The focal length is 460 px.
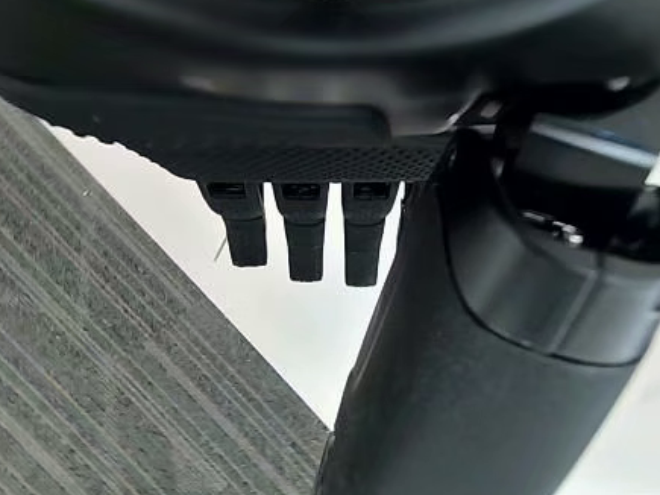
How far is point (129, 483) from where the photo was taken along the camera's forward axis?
54.1 centimetres

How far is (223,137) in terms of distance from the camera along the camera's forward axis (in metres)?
0.067

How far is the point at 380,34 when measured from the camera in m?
0.050

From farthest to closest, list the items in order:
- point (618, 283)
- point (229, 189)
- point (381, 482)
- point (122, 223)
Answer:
point (122, 223) > point (229, 189) > point (381, 482) > point (618, 283)

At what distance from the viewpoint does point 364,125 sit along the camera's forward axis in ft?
0.210

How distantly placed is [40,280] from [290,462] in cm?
39.4

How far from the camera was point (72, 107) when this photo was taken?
6.2 cm

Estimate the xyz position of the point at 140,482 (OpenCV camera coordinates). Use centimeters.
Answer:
(-22.4, 27.8, 54.6)

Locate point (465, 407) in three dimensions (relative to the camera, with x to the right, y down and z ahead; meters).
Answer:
(0.019, 0.022, 0.063)

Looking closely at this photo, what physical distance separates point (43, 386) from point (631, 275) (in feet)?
2.080

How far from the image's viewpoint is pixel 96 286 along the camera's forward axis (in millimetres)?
603

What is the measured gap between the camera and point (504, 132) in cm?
5.8

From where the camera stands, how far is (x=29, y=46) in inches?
2.16

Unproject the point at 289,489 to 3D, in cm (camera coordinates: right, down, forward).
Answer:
(-5.3, 32.0, 60.1)

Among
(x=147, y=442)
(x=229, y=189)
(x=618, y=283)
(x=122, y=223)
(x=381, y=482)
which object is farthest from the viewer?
(x=122, y=223)

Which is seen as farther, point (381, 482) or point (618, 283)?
point (381, 482)

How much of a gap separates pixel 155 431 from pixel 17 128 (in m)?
0.439

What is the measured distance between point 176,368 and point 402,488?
1.916ft

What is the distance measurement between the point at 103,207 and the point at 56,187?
0.061 m

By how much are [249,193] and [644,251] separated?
0.097 metres

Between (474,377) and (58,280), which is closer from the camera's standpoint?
(474,377)

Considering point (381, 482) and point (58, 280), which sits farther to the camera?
point (58, 280)

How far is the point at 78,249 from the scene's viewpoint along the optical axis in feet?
2.004
